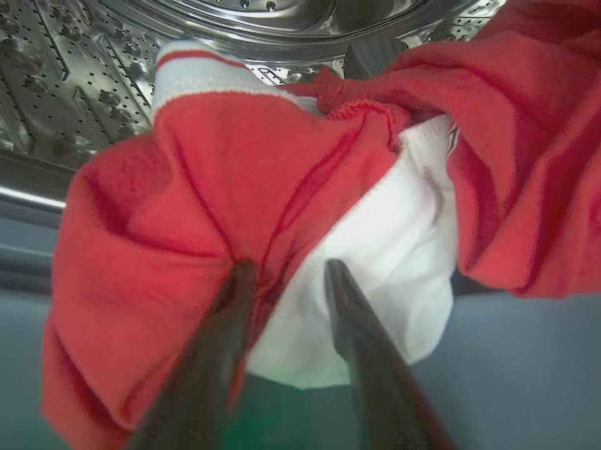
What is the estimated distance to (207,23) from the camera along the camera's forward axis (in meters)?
0.280

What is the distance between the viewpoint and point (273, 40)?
0.297 metres

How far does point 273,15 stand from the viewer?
0.919 feet

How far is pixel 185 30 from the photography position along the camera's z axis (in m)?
0.281
